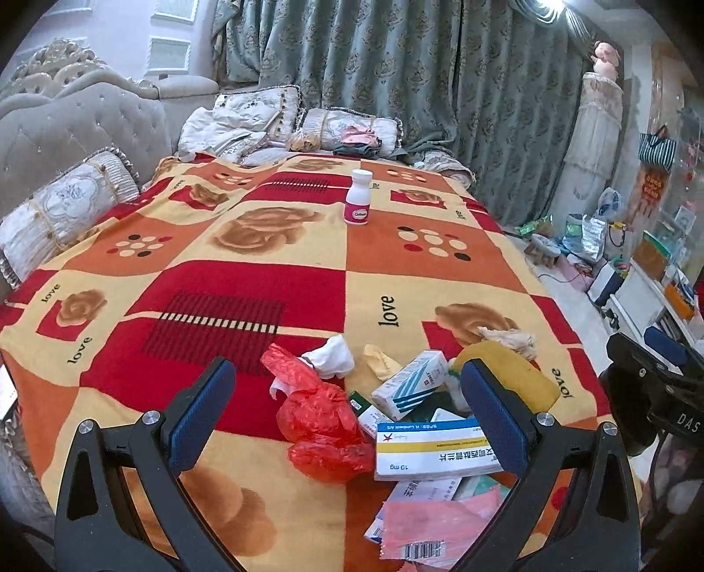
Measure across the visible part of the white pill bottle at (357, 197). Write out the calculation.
Physical size ≈ 11.3 cm
Opposite edges: (354, 225), (362, 168)
Size in the image = √((362 - 354)² + (225 - 168)²) = 58 px
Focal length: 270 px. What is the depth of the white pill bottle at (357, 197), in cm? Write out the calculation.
Distance from the camera = focal length × physical size / size in the image = 270 × 11.3 / 58 = 52.6 cm
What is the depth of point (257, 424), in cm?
20.8
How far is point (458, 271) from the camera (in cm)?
44.5
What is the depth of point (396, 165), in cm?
103.3
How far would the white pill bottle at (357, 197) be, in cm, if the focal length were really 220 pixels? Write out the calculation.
Distance from the camera = focal length × physical size / size in the image = 220 × 11.3 / 58 = 42.9 cm
